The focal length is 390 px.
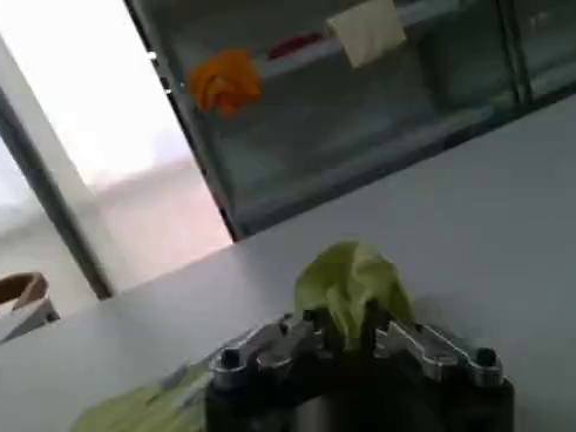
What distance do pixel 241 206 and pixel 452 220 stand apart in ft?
2.954

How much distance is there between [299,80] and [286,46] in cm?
24.6

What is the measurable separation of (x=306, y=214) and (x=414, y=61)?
1179 mm

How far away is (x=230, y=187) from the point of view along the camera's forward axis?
4.977 ft

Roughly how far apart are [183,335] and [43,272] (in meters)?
1.673

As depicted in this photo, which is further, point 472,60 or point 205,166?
point 472,60

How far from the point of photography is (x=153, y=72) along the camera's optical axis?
1610 millimetres

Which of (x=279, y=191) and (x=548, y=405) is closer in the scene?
(x=548, y=405)

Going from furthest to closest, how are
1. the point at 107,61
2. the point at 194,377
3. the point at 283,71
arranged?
1. the point at 107,61
2. the point at 283,71
3. the point at 194,377

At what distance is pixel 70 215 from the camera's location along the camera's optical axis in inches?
67.55

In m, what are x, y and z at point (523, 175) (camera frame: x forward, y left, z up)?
(0.423, -0.272, 0.047)

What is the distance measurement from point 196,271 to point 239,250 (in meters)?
0.069

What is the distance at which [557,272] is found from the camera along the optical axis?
24.6 cm

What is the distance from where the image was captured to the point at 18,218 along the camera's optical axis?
1714mm

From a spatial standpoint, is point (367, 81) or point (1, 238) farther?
point (1, 238)

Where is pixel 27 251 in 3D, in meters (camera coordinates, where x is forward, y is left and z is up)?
(1.746, 1.107, -0.154)

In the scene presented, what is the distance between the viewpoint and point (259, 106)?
1472 mm

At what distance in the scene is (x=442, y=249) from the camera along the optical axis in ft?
1.118

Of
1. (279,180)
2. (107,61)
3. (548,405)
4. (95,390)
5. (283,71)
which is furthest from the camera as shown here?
(107,61)

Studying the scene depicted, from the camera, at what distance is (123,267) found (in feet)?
5.849

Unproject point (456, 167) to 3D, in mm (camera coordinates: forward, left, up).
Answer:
(548, -248, 71)

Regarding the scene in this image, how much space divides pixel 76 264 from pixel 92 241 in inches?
4.78

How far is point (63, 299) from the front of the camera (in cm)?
180.4
